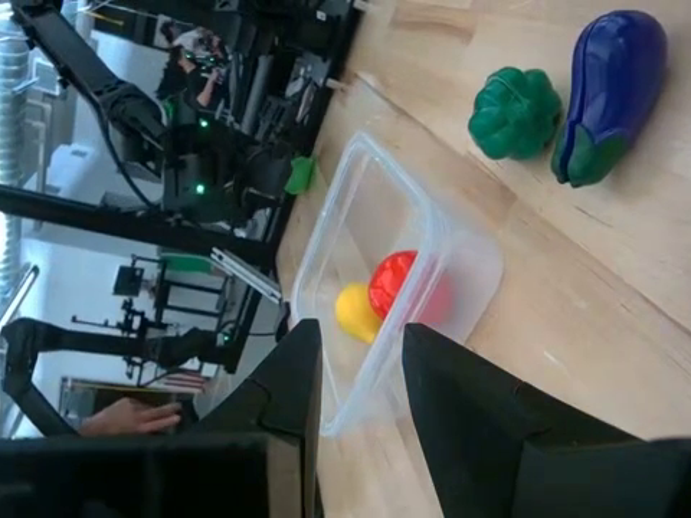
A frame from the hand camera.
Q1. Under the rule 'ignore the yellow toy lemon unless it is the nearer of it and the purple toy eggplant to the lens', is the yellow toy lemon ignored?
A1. Yes

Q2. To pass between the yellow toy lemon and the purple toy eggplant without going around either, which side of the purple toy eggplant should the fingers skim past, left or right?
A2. Left

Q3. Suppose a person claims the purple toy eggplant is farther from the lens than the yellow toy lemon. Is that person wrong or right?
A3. Wrong

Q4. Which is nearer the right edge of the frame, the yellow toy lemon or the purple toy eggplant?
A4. The purple toy eggplant

